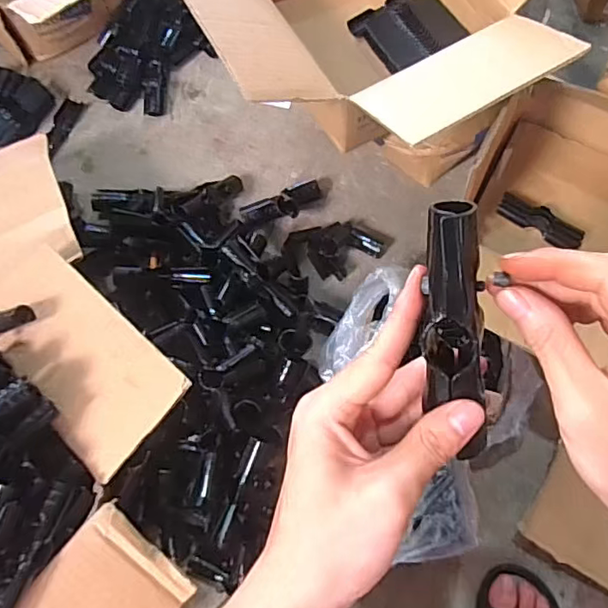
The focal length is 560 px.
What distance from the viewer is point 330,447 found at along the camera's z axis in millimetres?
277

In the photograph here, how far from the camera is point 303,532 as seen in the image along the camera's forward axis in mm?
270

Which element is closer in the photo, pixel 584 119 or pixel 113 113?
pixel 584 119

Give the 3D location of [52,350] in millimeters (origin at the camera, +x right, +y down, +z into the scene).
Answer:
(-283, 48, 692)

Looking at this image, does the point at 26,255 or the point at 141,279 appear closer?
the point at 26,255

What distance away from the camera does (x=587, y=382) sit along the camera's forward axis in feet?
0.767

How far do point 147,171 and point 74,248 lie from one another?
9.54 inches

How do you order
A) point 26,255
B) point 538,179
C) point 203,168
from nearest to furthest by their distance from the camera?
point 26,255, point 538,179, point 203,168

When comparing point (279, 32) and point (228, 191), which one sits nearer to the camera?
point (279, 32)

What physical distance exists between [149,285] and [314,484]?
623mm

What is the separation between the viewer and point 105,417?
668 mm

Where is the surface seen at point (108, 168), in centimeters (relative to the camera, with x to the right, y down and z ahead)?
(-31.9, -22.7, 94.8)

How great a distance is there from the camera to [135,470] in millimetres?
672

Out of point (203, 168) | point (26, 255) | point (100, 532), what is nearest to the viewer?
point (100, 532)

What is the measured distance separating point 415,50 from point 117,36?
1.814 ft

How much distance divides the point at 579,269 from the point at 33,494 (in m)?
0.583

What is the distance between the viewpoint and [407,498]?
10.22 inches

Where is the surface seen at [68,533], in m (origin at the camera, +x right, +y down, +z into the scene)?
(-0.234, 0.227, 0.637)

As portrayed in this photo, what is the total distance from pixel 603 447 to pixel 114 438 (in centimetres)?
54.7

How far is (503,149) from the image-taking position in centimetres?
86.1

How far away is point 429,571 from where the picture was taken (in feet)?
2.388

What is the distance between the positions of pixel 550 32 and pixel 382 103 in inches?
9.28

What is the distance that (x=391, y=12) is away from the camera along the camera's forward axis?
0.828m
